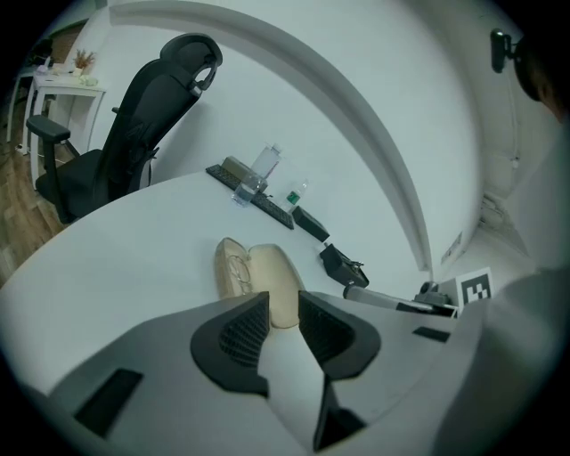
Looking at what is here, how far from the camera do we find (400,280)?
1.502 metres

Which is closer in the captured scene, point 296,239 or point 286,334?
point 286,334

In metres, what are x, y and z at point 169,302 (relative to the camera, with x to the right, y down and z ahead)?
(-0.140, 0.091, 0.120)

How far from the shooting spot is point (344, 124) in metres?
0.632

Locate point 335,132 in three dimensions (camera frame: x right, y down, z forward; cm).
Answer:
(28.9, -55.1, 65.5)

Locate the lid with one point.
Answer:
(280, 283)

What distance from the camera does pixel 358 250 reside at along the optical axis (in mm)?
1107

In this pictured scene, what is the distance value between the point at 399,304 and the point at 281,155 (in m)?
0.787

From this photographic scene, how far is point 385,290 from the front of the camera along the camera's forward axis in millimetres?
1570

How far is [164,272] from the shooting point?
0.140 m

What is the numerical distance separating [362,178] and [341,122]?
37.8 centimetres

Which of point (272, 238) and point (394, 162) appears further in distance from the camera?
point (394, 162)

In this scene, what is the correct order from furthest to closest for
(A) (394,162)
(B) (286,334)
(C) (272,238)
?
1. (A) (394,162)
2. (C) (272,238)
3. (B) (286,334)

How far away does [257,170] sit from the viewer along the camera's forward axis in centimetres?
38.7

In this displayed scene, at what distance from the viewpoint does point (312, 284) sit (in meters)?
0.380

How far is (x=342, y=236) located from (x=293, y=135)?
78.9 cm

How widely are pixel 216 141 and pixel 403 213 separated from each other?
1.515 metres

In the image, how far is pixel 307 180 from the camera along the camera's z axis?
754 millimetres
